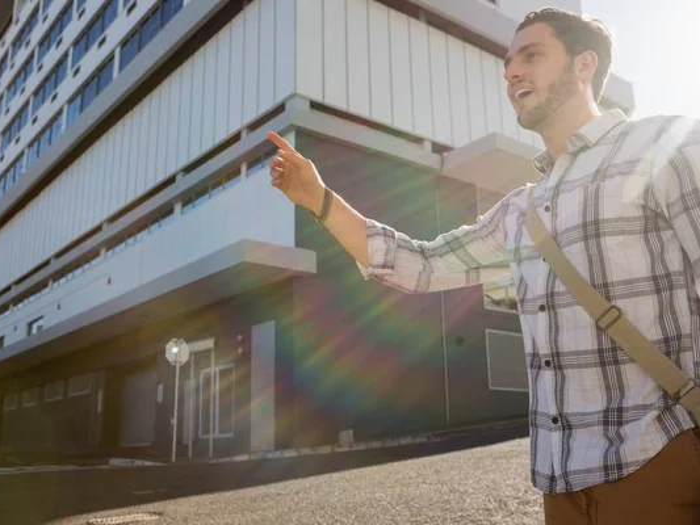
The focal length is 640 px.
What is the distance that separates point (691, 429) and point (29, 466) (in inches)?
575

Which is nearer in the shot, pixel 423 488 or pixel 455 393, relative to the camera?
pixel 423 488

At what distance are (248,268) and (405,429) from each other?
18.9 ft

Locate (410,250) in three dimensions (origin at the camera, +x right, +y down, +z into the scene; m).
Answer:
(0.18, -0.04, 1.96)

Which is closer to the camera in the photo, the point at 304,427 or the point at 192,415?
the point at 304,427

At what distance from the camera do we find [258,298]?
53.4 feet

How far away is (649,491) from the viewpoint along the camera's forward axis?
4.23 ft

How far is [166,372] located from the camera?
1904 cm

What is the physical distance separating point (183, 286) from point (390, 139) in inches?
269

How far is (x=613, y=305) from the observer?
1.40 meters

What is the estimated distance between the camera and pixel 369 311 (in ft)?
53.6

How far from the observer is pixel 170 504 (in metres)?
6.25

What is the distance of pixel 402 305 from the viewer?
17.0 m

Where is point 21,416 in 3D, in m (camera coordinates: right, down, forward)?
(-15.29, 7.19, 29.63)

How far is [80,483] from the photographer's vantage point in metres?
8.87

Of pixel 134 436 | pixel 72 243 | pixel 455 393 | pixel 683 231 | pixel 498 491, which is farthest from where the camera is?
pixel 72 243

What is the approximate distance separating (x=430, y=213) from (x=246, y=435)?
7938 mm

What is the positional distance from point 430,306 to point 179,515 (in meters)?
12.6

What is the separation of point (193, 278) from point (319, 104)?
561 centimetres

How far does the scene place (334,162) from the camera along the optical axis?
54.5ft

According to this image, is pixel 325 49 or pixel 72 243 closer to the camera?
pixel 325 49

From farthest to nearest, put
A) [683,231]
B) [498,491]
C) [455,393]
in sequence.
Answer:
1. [455,393]
2. [498,491]
3. [683,231]

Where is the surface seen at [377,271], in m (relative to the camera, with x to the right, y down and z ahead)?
(0.08, 0.03, 1.93)
